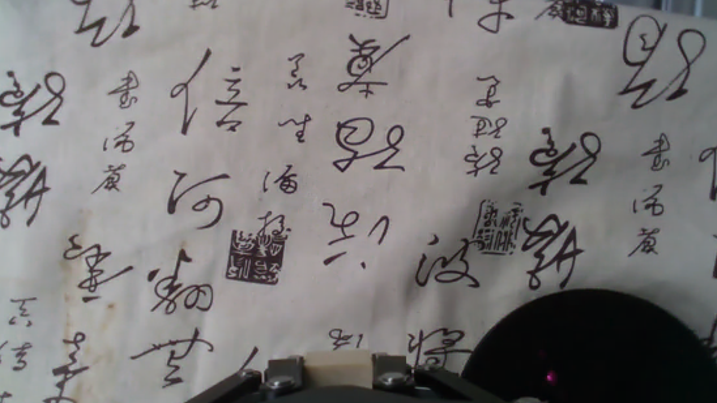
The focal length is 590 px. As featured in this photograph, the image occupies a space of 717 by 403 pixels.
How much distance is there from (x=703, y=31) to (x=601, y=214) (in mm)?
111

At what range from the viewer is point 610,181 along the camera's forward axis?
332 mm

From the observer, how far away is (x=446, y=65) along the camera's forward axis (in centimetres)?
33.1

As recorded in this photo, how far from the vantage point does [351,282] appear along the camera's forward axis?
0.329 metres

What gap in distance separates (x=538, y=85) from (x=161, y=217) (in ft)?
0.736

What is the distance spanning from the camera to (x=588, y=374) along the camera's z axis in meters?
0.315

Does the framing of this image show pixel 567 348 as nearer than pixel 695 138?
Yes

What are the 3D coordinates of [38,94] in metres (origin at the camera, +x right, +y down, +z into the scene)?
(-0.185, -0.062, 0.340)

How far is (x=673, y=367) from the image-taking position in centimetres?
31.4

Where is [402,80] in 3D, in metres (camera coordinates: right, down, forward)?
(0.025, -0.069, 0.334)

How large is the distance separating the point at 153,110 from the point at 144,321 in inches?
4.76

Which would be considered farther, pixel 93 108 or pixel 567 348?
pixel 93 108

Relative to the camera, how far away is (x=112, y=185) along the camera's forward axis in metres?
0.336

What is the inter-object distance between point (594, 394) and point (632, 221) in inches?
3.81

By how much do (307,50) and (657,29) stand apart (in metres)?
0.190

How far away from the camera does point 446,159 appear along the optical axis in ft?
1.081

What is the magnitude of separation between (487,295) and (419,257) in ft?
0.148

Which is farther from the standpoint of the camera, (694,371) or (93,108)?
(93,108)

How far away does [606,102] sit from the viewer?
0.329 m

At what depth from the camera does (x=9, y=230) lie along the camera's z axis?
33.4 cm

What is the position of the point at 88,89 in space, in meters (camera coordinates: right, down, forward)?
(-0.156, -0.065, 0.339)
